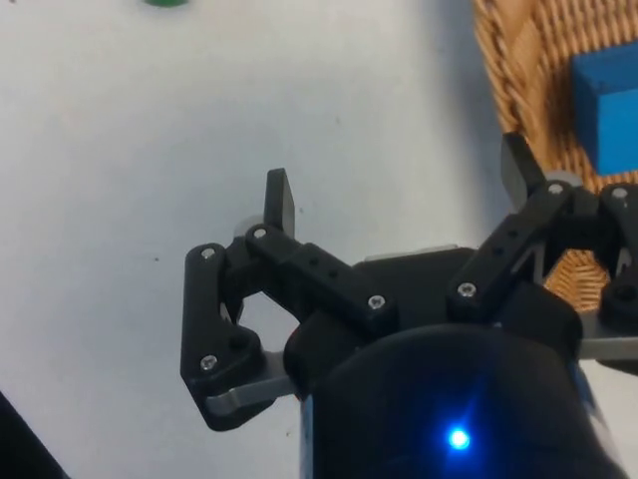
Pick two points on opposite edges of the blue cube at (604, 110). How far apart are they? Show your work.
Physical size ≈ 6.7 cm
Endpoints: (604, 50), (604, 174)
Size in the image = 174 - 50 = 124 px
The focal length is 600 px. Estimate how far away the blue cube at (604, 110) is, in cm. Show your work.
Distance = focal length × physical size / size in the image = 600 × 6.7 / 124 = 32.4 cm
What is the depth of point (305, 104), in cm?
36.8
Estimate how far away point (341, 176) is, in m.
0.399
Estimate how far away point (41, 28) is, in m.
0.338
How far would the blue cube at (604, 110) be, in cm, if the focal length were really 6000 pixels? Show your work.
Distance = focal length × physical size / size in the image = 6000 × 6.7 / 124 = 324.2 cm
